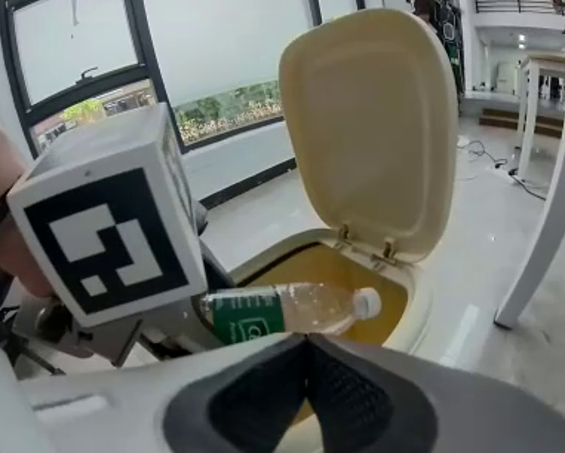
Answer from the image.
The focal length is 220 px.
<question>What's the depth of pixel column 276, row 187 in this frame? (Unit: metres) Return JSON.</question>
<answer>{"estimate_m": 1.60}</answer>
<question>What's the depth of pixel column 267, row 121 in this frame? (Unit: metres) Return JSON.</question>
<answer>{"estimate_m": 1.91}</answer>
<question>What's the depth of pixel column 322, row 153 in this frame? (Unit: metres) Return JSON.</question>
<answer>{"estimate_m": 0.24}</answer>
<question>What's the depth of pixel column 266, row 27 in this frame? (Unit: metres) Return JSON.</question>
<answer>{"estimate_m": 1.60}</answer>
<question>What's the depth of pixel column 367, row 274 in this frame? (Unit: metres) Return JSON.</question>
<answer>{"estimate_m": 0.24}</answer>
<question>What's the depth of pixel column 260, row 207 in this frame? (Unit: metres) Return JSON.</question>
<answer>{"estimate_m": 1.40}</answer>
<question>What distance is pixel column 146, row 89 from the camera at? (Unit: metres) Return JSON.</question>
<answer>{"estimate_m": 1.31}</answer>
